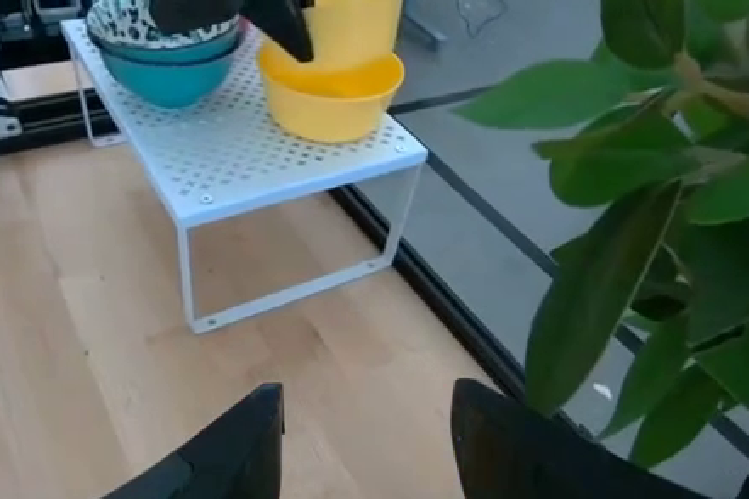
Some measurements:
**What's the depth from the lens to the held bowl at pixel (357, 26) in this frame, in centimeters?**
40 cm

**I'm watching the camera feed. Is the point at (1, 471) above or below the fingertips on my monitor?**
below

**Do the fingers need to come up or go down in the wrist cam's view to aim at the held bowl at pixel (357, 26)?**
up

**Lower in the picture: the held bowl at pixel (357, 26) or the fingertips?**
the fingertips

